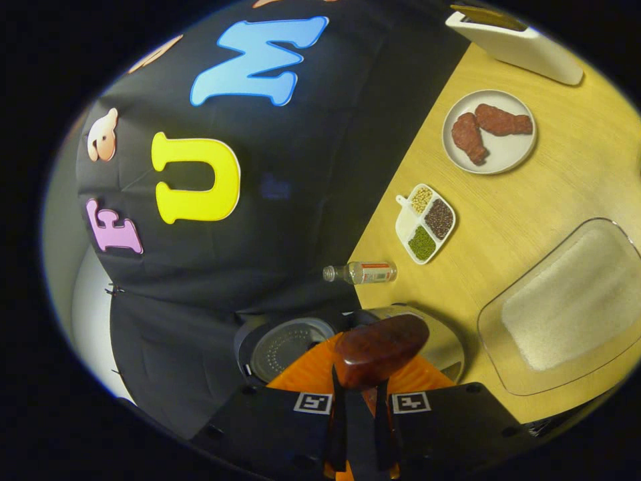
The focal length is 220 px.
Locate a small bottle with one point.
=> column 362, row 272
